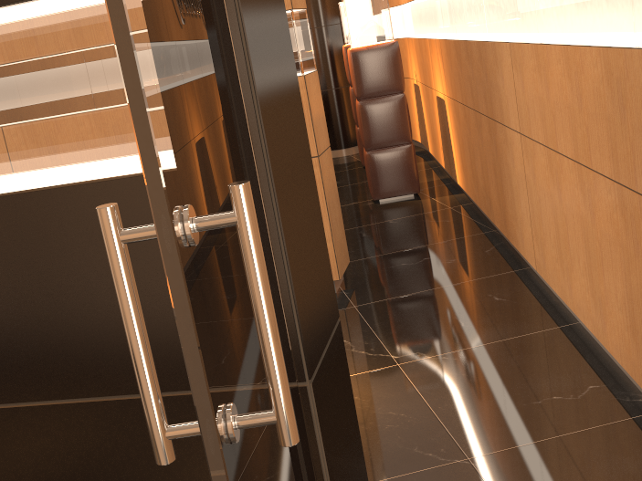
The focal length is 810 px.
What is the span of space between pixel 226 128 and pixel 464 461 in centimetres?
220

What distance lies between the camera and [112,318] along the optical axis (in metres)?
1.86

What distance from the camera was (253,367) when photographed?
1210 millimetres

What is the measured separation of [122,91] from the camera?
171 centimetres

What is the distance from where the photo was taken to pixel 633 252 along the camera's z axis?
307 cm

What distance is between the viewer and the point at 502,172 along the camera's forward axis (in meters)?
5.35

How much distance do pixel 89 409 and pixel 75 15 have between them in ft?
3.00

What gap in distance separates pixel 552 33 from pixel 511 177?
1545mm

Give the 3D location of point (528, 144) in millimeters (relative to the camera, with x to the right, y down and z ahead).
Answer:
(1141, -529, 4479)

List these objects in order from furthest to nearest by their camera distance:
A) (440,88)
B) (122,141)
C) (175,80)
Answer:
(440,88), (122,141), (175,80)

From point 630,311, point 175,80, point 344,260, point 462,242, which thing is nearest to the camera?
point 175,80

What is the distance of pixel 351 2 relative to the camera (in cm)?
741

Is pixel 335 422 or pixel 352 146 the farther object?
pixel 352 146

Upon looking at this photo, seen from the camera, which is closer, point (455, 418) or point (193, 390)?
point (193, 390)

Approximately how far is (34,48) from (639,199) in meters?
2.13

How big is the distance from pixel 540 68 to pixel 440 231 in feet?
8.66

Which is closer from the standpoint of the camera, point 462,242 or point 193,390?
point 193,390

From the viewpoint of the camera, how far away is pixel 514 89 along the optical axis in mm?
4580

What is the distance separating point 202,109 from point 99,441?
1.13m

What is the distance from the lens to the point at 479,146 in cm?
606

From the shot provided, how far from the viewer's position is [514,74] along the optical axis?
451 centimetres

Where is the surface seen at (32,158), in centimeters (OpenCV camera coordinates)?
(-64, -18, 179)

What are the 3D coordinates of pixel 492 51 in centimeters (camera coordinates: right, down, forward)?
(106, -117, 500)
